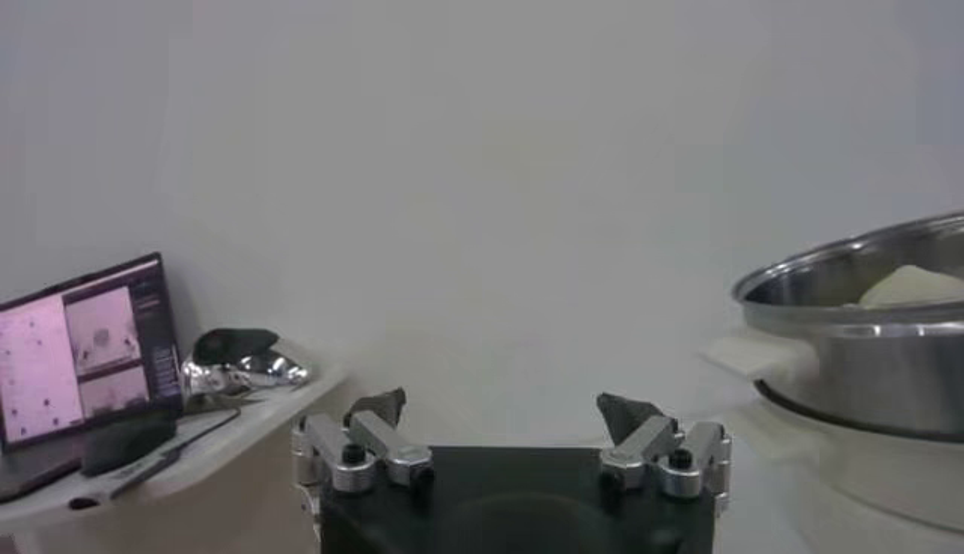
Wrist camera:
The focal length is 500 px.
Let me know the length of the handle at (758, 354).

Roughly 7.1 centimetres.

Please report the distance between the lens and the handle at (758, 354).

Somewhere near 31.5 centimetres.

